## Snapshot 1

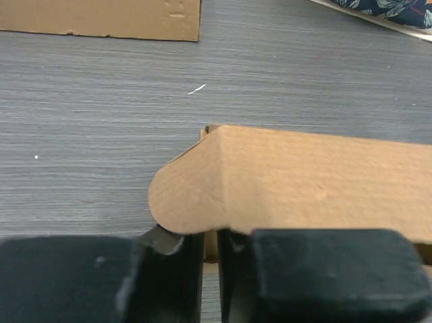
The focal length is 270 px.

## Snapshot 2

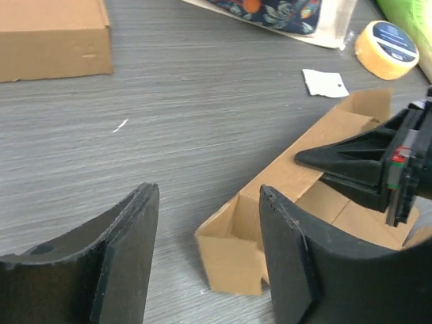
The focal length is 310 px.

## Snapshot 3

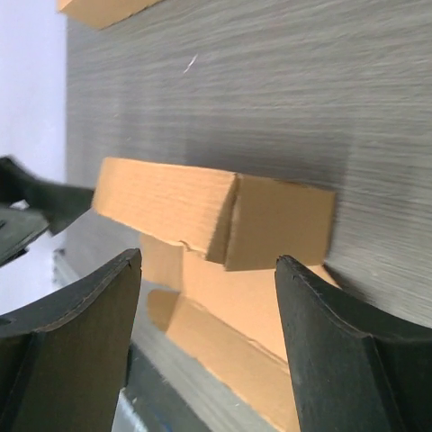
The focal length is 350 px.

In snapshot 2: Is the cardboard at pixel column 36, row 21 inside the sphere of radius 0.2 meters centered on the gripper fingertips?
No.

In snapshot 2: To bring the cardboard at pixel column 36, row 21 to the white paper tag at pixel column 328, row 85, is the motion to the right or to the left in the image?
right

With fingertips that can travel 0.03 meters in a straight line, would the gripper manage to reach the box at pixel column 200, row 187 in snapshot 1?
No.

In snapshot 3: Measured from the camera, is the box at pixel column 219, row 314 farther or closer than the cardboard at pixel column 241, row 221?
farther

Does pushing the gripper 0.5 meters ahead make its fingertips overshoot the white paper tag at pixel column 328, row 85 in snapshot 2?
Yes.

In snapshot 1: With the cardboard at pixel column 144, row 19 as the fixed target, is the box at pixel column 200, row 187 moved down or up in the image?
up

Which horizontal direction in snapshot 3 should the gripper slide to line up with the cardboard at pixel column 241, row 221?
right

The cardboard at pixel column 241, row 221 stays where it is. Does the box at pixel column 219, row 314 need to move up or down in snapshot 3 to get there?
up

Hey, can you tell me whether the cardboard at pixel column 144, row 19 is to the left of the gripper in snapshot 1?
Yes.

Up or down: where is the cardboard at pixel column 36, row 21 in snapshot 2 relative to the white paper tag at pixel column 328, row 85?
up

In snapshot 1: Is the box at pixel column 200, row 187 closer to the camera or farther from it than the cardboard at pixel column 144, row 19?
closer

